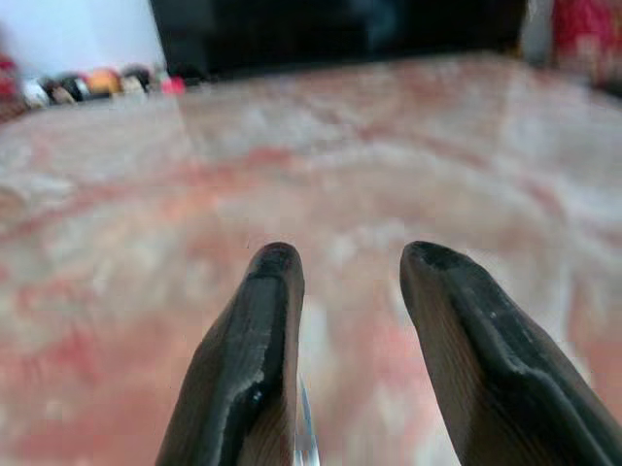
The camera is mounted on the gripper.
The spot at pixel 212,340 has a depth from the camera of 6.6 centimetres.
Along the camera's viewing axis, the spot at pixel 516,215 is 30.4 centimetres out.
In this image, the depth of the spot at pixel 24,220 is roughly 39.0 centimetres.
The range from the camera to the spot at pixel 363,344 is 21.9 centimetres.
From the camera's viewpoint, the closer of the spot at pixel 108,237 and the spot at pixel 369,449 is the spot at pixel 369,449.
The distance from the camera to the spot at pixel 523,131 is 44.1 centimetres.
